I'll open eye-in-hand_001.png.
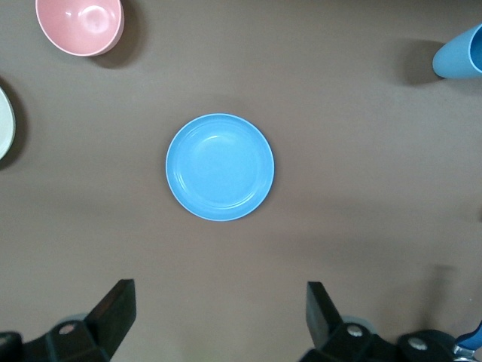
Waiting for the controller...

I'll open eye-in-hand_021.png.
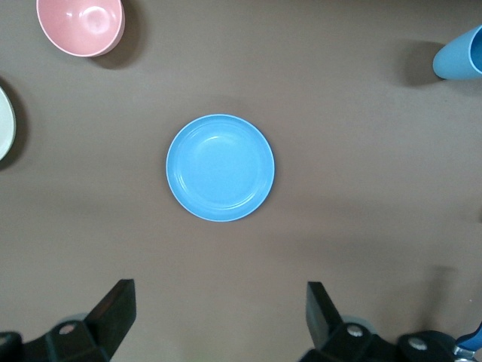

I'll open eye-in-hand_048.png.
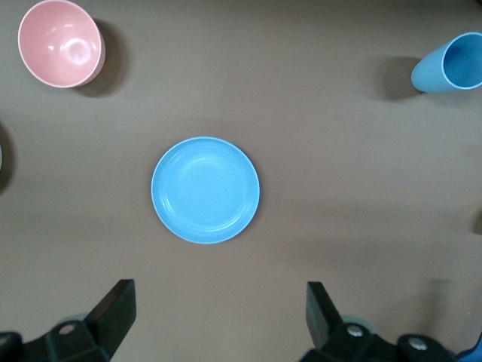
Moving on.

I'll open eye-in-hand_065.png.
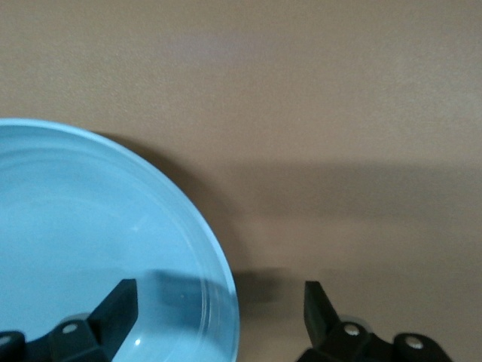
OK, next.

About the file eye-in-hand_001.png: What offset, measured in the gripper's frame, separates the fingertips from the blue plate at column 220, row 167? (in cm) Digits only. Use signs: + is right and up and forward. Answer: [-2.8, 4.1, 39.6]
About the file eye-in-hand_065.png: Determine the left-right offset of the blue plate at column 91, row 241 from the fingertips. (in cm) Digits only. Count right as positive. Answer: -7.1
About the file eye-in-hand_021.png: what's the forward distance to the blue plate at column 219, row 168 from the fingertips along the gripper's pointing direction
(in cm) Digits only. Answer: 39.6
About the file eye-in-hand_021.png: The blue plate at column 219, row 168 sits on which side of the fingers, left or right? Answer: left
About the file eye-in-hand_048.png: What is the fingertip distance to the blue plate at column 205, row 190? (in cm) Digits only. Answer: 39.5
